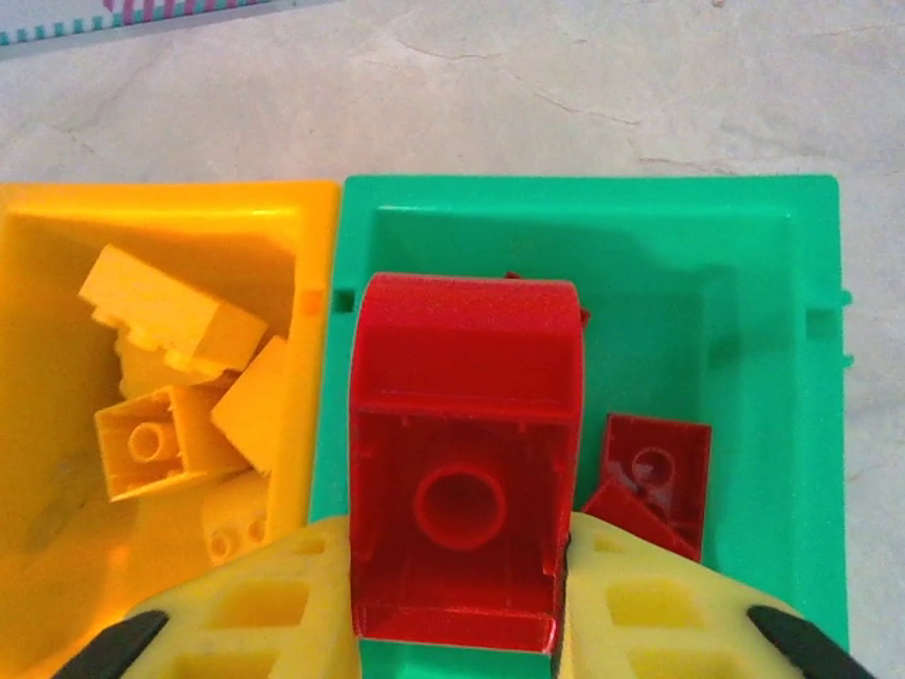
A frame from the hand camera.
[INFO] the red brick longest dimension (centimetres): 5
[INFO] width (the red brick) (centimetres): 3
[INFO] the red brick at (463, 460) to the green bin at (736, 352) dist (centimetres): 12
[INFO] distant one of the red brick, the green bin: green bin
